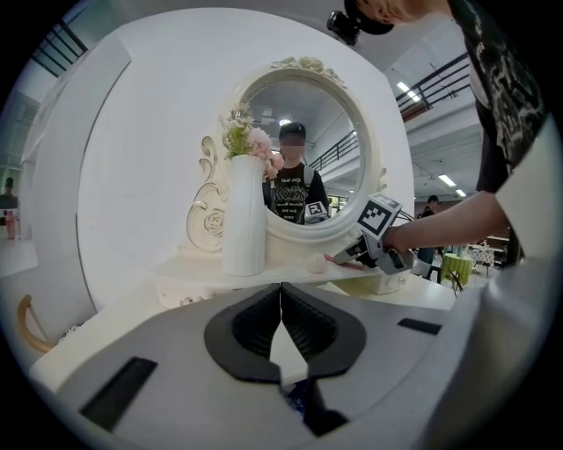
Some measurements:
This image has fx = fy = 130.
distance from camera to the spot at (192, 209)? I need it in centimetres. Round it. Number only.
30
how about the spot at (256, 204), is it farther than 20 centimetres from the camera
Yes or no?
yes
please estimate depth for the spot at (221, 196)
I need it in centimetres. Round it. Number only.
31
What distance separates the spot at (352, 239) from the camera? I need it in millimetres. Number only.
401
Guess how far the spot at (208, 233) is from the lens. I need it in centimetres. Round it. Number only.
31
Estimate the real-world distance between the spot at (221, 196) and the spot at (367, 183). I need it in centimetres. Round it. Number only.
46
